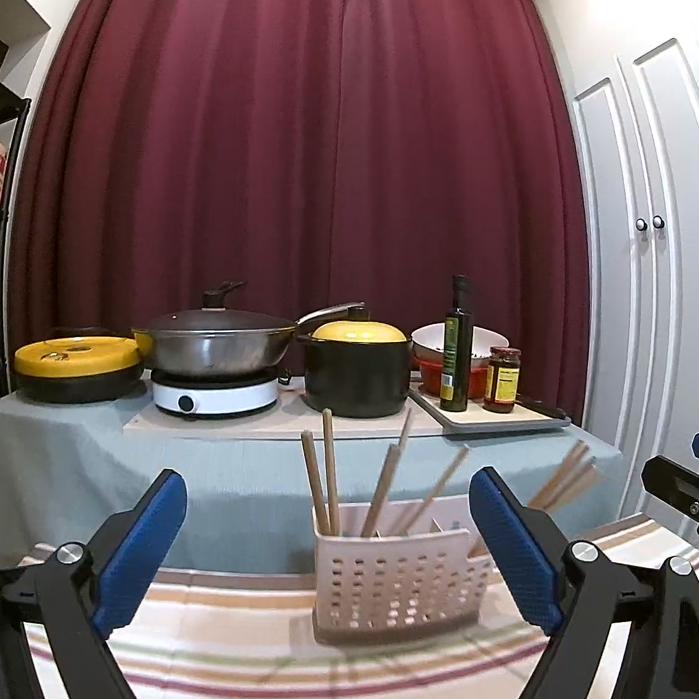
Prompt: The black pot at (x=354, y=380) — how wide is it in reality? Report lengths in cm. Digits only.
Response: 14.1

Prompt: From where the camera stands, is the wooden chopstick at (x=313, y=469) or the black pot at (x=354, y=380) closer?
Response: wooden chopstick

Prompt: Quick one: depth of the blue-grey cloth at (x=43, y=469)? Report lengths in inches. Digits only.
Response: 19.9

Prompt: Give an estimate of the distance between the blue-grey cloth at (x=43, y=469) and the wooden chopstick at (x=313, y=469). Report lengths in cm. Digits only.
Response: 54.0

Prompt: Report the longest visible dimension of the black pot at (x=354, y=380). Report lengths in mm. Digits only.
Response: 204

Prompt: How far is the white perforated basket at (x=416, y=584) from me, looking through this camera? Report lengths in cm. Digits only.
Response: 31.1

